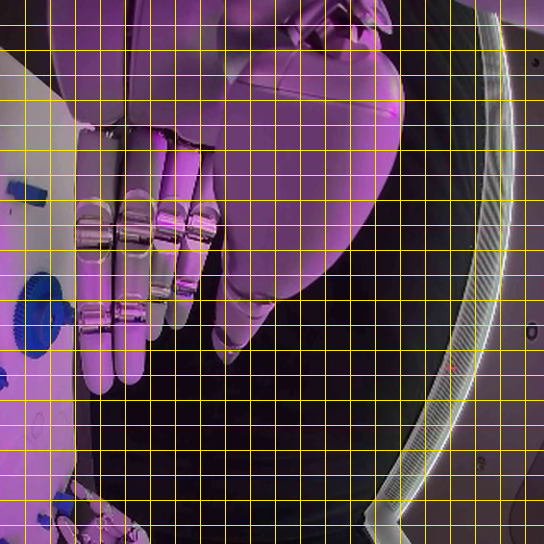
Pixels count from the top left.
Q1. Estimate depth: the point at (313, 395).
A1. 67.8 cm

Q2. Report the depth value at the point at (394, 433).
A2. 89.6 cm

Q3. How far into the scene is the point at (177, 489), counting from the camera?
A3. 56.1 cm

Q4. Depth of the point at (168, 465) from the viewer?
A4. 54.0 cm

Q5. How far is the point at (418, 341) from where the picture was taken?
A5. 83.8 cm

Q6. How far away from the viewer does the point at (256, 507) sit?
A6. 67.3 cm

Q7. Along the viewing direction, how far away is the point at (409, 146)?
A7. 69.9 cm

